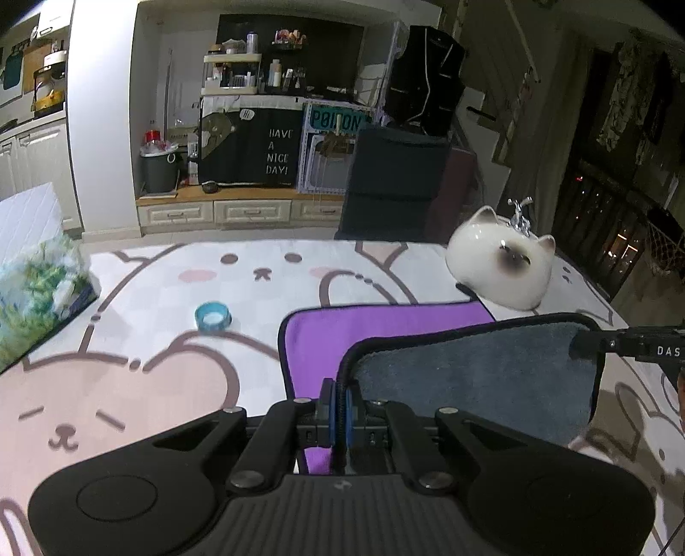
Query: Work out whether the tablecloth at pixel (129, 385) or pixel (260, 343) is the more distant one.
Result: pixel (260, 343)
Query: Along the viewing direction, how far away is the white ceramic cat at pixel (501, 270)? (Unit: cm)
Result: 41.6
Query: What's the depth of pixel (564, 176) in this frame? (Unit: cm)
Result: 222.4
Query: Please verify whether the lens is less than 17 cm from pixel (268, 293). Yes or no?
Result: No.
